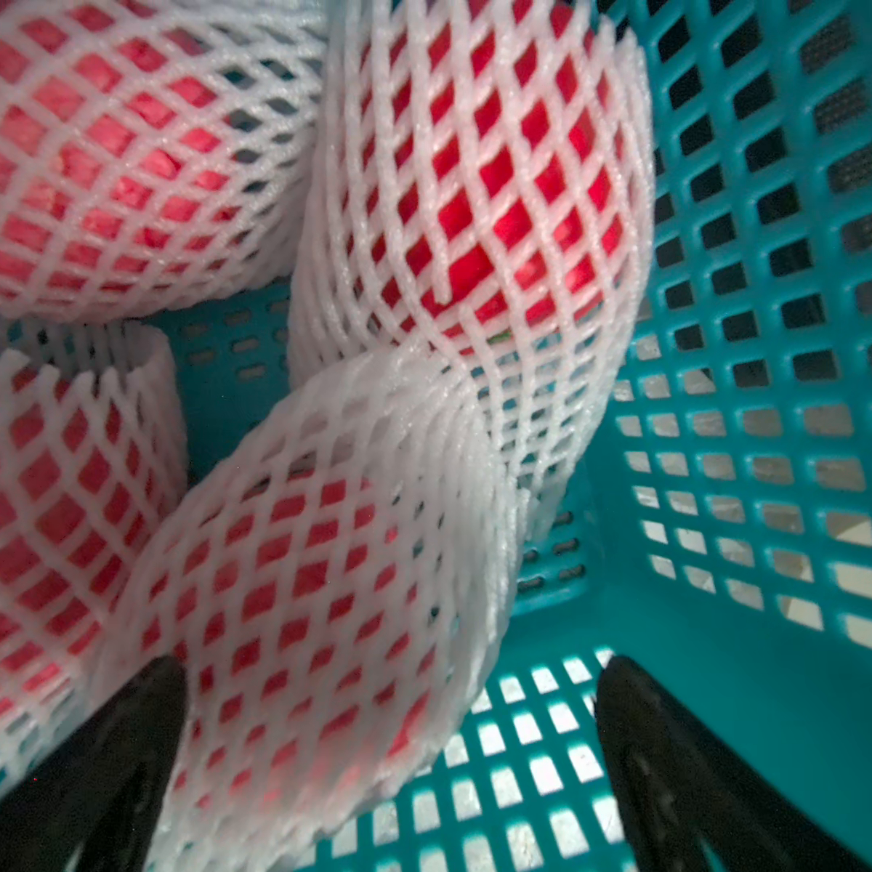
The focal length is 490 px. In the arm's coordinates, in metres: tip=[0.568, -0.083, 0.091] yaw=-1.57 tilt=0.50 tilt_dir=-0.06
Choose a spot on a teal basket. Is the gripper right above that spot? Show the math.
Teal basket: at (828, 531)
Going straight down, the gripper lands at: (399, 681)
Error right in the picture ~ 0.092 m
Error up in the picture ~ 0.027 m
Picture right, in the arm's axes = (cos(yaw), sin(yaw)) = (cos(-1.57), sin(-1.57)) = (0.001, -1.000)
Picture up, in the arm's axes = (-sin(yaw), cos(yaw)) = (1.000, 0.001)
Move = error right * picture right + error up * picture up = 0.092 * (0.001, -1.000) + 0.027 * (1.000, 0.001) = (0.027, -0.092) m
New position = tip + move = (0.568, -0.083) + (0.027, -0.092) = (0.595, -0.175) m
Length of the move = sqrt(0.027**2 + (-0.092)**2) = 0.096 m
Lined up (within 0.02 m)? 0.096 >= 0.02, so no
